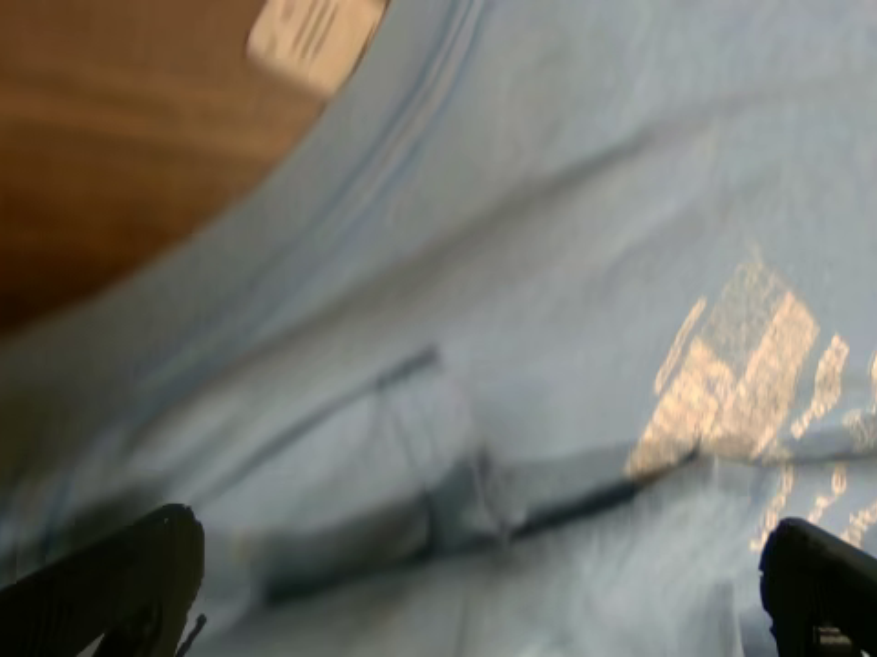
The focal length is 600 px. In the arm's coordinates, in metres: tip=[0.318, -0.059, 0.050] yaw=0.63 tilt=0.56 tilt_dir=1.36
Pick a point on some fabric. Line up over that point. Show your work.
Fabric: at (623, 303)
Spot straight below the gripper: (379, 441)
Offset right in the picture ≈ 0.075 m
Offset up in the picture ≈ 0.035 m
Picture right, in the arm's axes = (cos(yaw), sin(yaw)) = (cos(0.63), sin(0.63)) = (0.808, 0.589)
Picture up, in the arm's axes = (-sin(yaw), cos(yaw)) = (-0.589, 0.808)
Move = offset right × picture right + offset up × picture up = 0.075 × (0.808, 0.589) + 0.035 × (-0.589, 0.808) = (0.040, 0.072) m
Target = tip + move = (0.318, -0.059) + (0.040, 0.072) = (0.358, 0.013) m
Distance to move = √(0.040² + 0.072²) = 0.082 m
Already lined up (within 0.02 m)? 0.082 ≥ 0.02, so no
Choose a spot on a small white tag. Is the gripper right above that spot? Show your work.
Small white tag: at (311, 35)
Spot straight below the gripper: (379, 441)
Offset right in the picture ≈ -0.017 m
Offset up in the picture ≈ 0.096 m
Picture right, in the arm's axes = (cos(yaw), sin(yaw)) = (cos(0.63), sin(0.63)) = (0.808, 0.589)
Picture up, in the arm's axes = (-sin(yaw), cos(yaw)) = (-0.589, 0.808)
Move = offset right × picture right + offset up × picture up = -0.017 × (0.808, 0.589) + 0.096 × (-0.589, 0.808) = (-0.070, 0.068) m
Target = tip + move = (0.318, -0.059) + (-0.070, 0.068) = (0.248, 0.009) m
Distance to move = √((-0.070)² + 0.068²) = 0.098 m
Lined up (within 0.02 m)? 0.098 ≥ 0.02, so no
